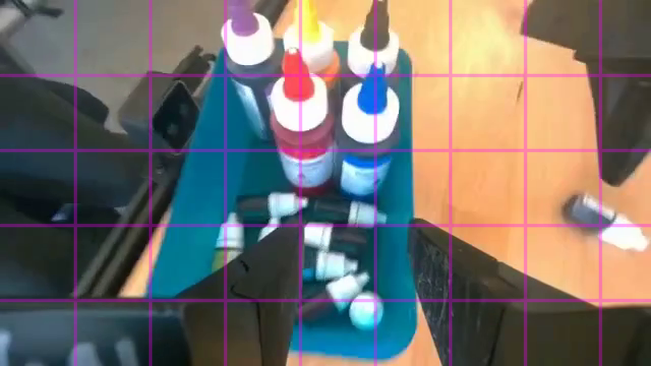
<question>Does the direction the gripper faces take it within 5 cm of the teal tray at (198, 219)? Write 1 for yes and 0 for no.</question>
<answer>0</answer>
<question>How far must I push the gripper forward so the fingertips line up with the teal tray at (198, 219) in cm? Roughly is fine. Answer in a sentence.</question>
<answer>The teal tray at (198, 219) is 7 cm ahead.</answer>
